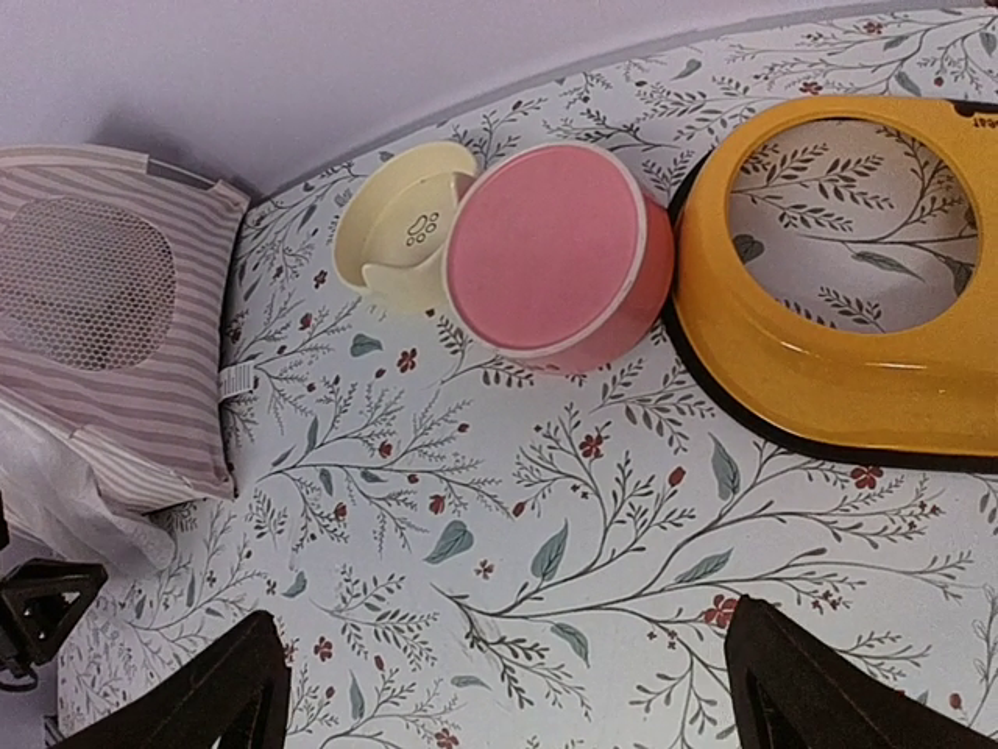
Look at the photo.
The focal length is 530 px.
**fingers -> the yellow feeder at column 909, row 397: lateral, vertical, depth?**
7 inches to the right / 0 inches up / 4 inches forward.

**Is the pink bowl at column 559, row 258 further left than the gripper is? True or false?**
False.

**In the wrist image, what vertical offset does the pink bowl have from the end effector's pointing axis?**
1 inch up.

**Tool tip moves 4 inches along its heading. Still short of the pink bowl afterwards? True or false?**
True.

